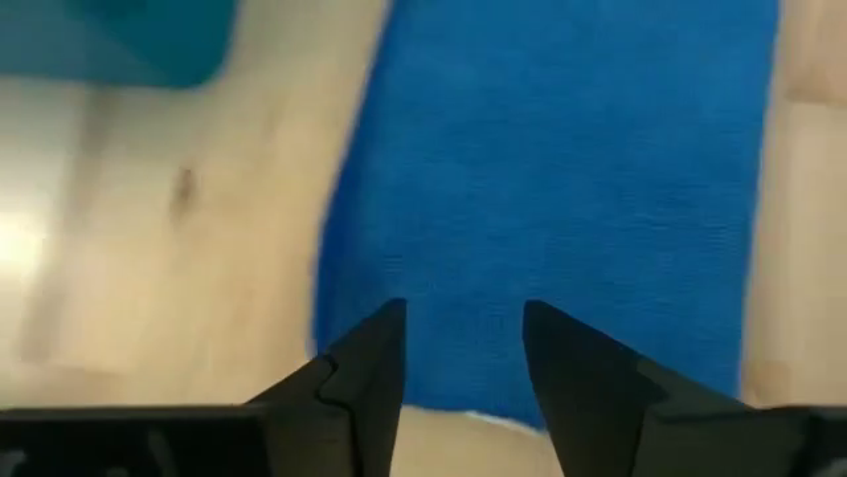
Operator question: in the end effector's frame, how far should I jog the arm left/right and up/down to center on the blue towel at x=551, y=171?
3.3 cm right, 2.8 cm up
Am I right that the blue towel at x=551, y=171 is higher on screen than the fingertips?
yes
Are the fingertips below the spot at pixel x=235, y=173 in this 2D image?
yes
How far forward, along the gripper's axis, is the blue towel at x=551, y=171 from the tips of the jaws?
approximately 5.3 cm
